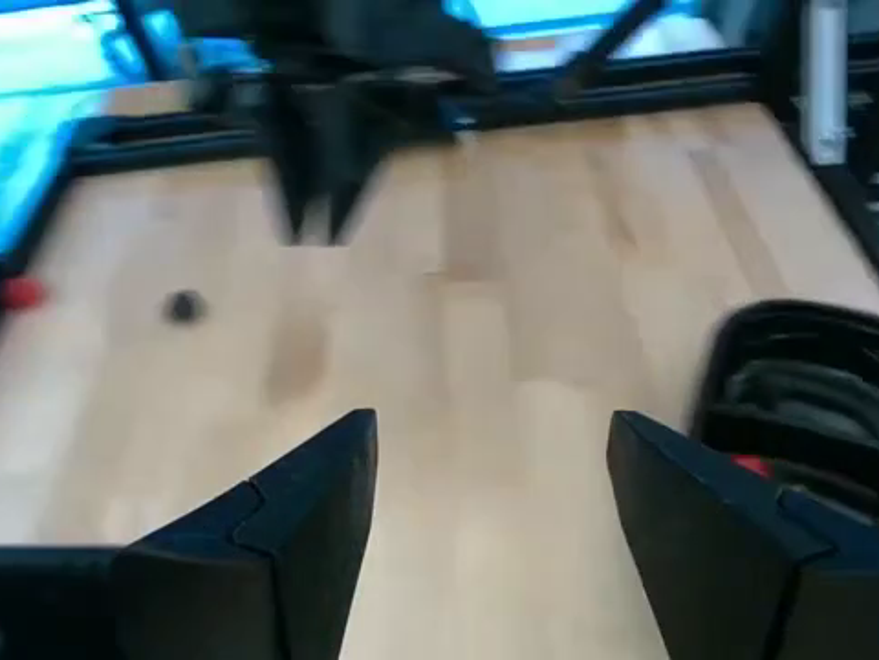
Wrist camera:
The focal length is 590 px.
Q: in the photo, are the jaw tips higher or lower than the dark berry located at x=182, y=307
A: lower
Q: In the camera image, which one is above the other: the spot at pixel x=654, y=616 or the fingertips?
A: the fingertips
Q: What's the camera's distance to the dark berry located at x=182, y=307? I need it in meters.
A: roughly 0.484 m
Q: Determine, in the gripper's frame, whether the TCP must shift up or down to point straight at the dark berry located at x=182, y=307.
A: down
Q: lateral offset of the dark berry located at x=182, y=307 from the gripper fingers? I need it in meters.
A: left: 0.225 m
